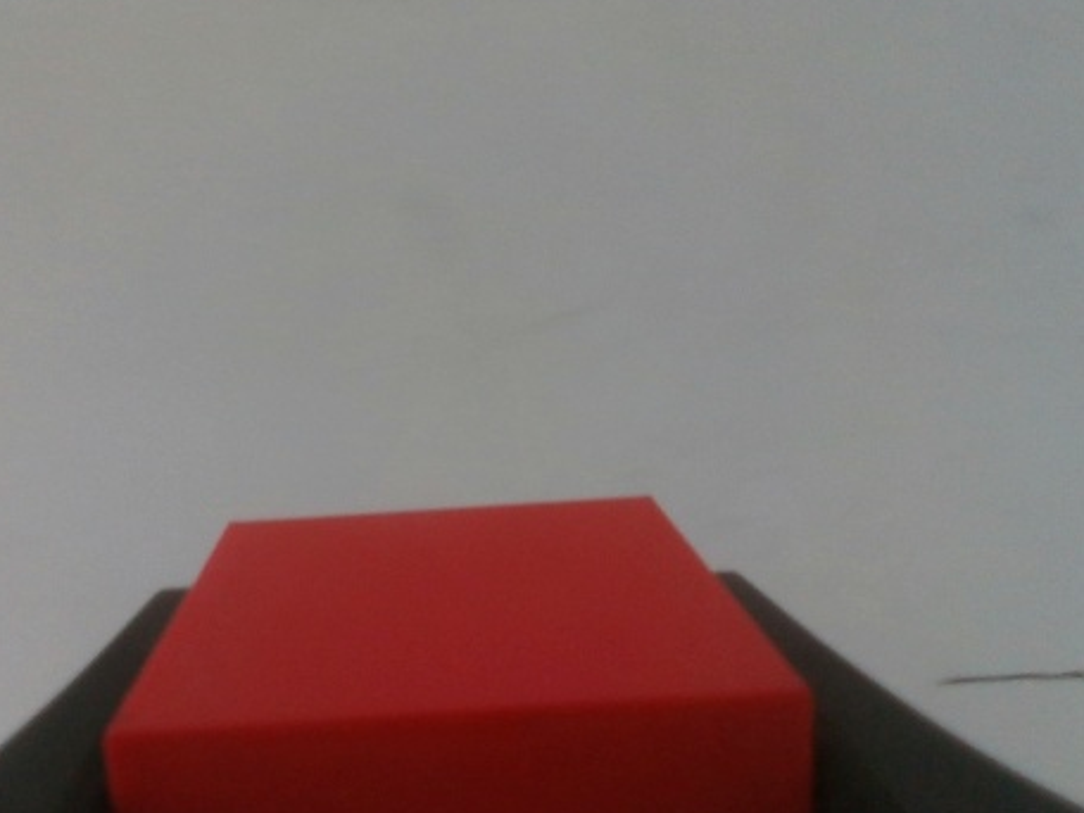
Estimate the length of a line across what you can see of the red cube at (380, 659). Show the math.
True size ≈ 5.6 cm
Edge pixels: (150, 659), (783, 659)
Size in pixels = 783 - 150 = 633 px
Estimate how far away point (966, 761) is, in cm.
7.8
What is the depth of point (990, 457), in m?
0.25
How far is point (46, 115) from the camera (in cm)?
22.3
